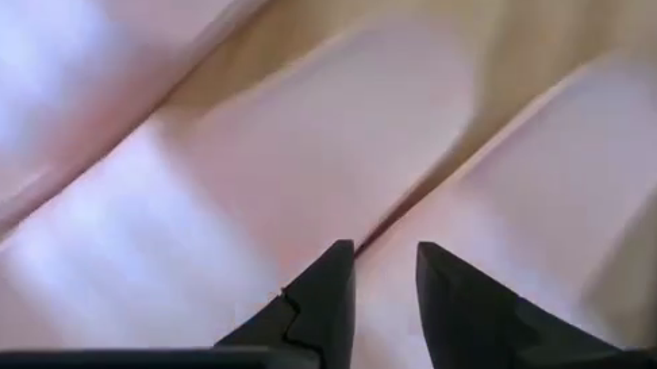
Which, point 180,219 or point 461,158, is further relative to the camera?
point 461,158

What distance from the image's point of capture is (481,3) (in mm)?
257

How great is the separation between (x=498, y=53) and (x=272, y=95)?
0.14 meters

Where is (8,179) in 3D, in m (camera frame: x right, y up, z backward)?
(-0.148, 0.003, -0.207)

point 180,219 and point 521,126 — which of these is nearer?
point 180,219

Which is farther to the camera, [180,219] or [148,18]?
[148,18]

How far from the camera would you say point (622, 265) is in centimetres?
25.2

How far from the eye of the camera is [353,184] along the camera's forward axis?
0.764 feet

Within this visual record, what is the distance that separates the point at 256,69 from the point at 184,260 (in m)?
0.11

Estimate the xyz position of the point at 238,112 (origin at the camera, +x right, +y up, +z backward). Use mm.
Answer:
(-46, 37, -228)

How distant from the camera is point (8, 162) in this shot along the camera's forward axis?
208 mm

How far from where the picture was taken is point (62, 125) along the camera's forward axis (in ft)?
0.70

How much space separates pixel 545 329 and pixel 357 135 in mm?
181

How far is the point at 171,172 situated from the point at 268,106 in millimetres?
66

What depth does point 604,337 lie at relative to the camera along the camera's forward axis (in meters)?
0.24

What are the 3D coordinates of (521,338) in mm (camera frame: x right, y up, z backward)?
(27, -21, -60)

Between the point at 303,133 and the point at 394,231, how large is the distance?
0.229 ft

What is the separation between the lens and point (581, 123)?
22.5cm

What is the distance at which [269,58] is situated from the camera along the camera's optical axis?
23.3cm

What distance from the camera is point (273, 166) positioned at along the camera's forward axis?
22.8cm

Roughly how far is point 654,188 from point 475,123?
0.329ft
